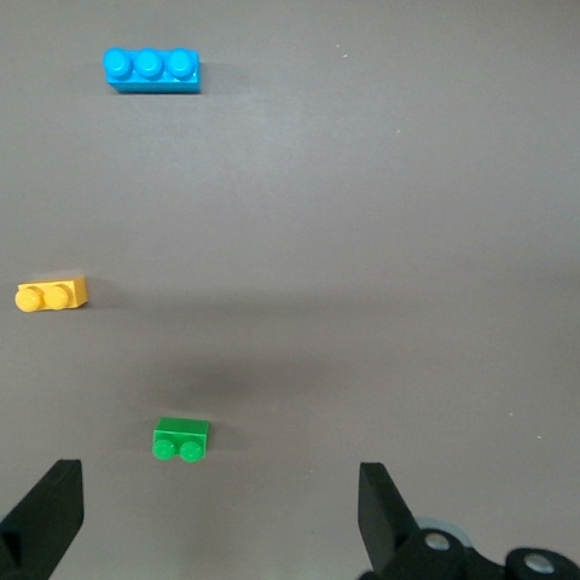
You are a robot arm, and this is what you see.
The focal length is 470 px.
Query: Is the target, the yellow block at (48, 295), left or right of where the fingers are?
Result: left
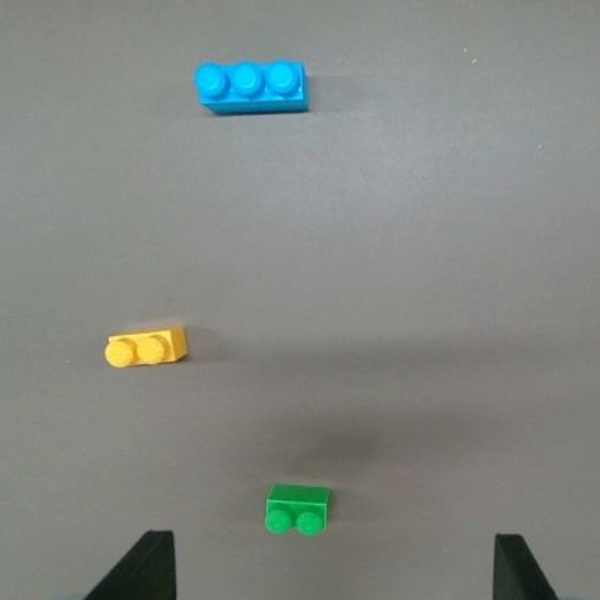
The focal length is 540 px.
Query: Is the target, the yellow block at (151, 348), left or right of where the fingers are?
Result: left
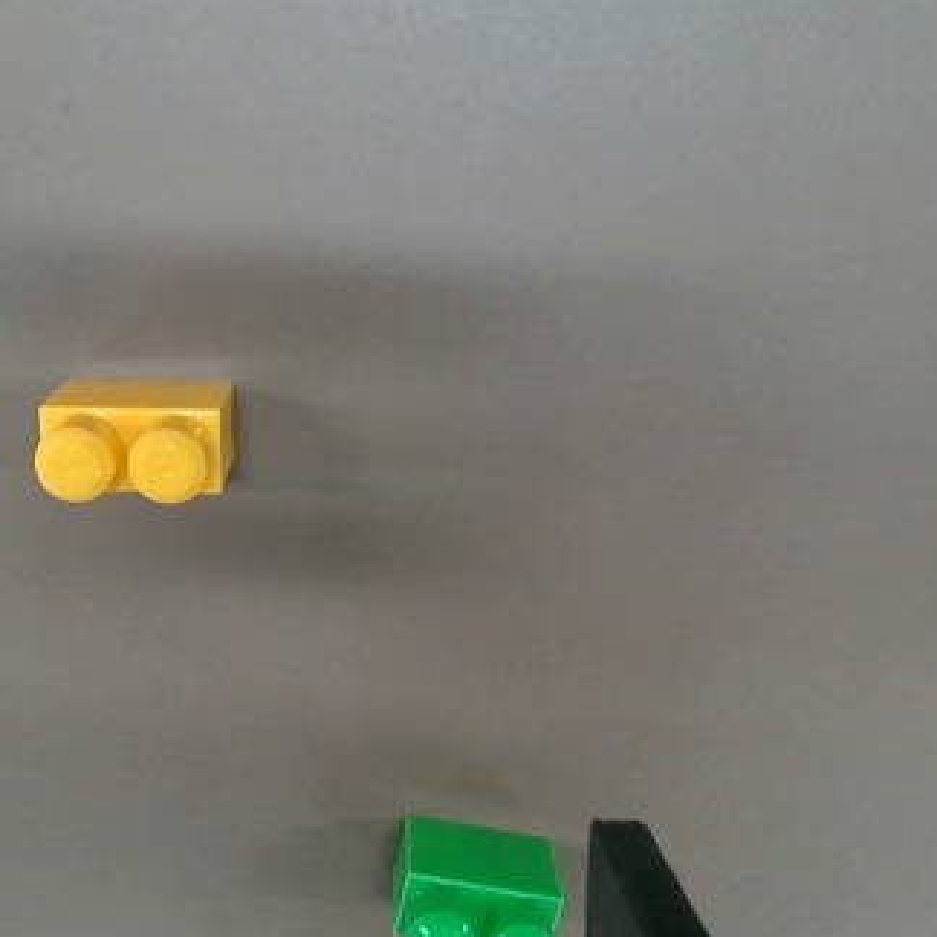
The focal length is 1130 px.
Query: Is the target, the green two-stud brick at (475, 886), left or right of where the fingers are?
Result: right
